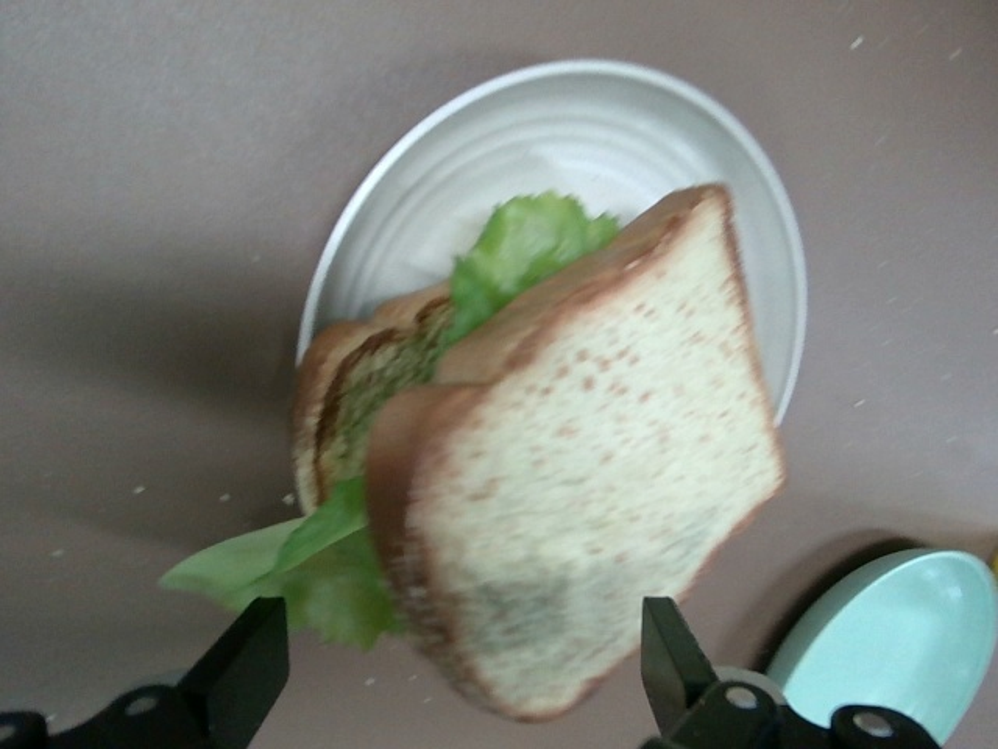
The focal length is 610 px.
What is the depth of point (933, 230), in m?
0.306
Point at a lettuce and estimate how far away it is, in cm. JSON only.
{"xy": [317, 560], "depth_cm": 15.1}
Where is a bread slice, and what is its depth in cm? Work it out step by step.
Position in the image: (587, 445)
Endpoints: (404, 616), (750, 330)
Span in the image = sqrt((750 - 404)^2 + (616 - 330)^2) = 449 px
True span: about 11.6 cm
Distance = focal length * true span / span in the image = 610 * 11.6 / 449 = 15.8 cm
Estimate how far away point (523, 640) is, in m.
0.152
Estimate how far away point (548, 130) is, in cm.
19.8
